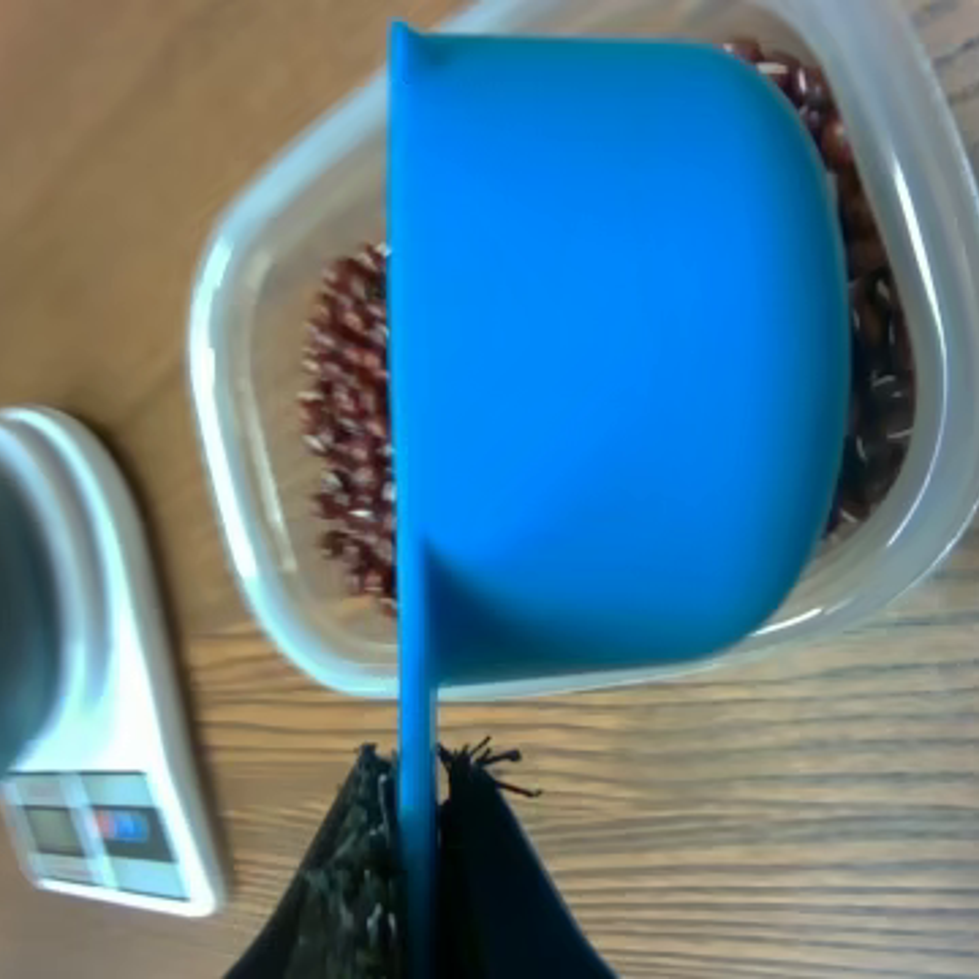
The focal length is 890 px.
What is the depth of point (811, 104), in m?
0.14
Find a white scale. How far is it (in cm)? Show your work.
Location: (99, 792)
Opposite edges: (14, 410), (125, 903)
Size in pixels = sqrt((125 - 14)**2 + (903 - 410)**2) = 505 px
True size ~ 21.7 cm
Depth = focal length * true size / size in pixels = 890 * 21.7 / 505 = 38.2 cm
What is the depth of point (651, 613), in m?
0.10
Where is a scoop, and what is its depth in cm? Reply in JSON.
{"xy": [624, 338], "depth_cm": 9.2}
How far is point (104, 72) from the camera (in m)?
0.36
